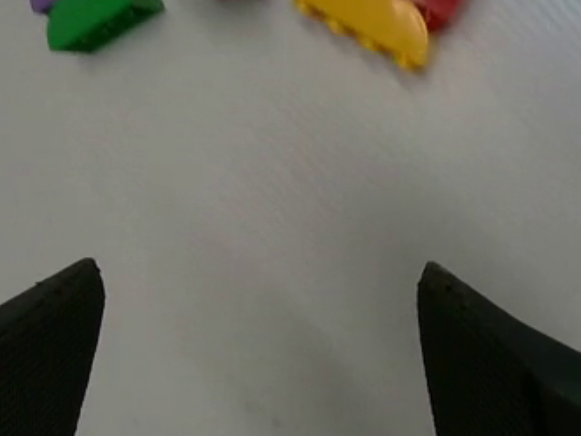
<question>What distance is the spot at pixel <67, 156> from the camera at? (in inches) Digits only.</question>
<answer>14</answer>
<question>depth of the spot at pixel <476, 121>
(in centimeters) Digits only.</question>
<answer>29</answer>
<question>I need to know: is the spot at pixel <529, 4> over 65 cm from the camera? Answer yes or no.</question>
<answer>no</answer>
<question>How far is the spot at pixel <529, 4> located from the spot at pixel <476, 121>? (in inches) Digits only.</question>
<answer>2</answer>
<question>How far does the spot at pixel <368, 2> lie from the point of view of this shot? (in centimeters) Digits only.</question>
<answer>26</answer>
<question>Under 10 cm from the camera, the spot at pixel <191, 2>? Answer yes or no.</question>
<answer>no</answer>
